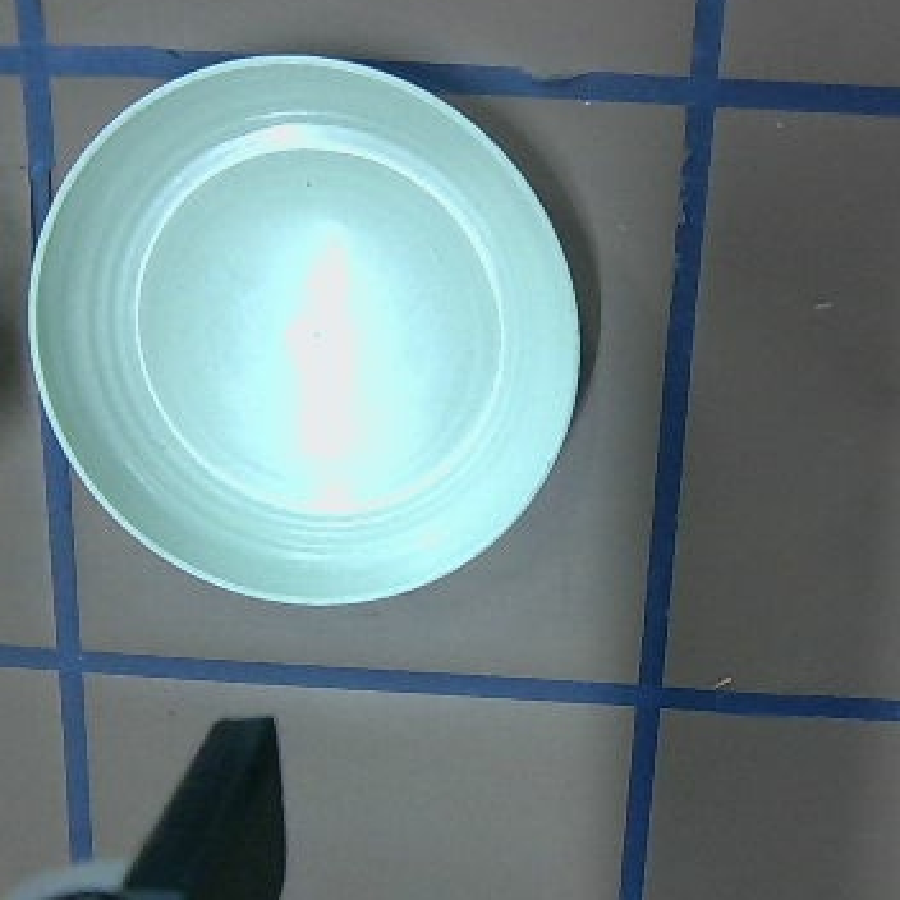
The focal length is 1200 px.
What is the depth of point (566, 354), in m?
0.433
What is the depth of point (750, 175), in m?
0.431
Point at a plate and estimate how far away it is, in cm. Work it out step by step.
Pixel: (302, 313)
Edges: (32, 291), (577, 369)
Apparent size = √((577 - 32)² + (369 - 291)²) = 551 px
True size ≈ 19.7 cm
Depth = focal length · true size / apparent size = 1200 · 19.7 / 551 = 42.9 cm
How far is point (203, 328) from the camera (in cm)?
44.8
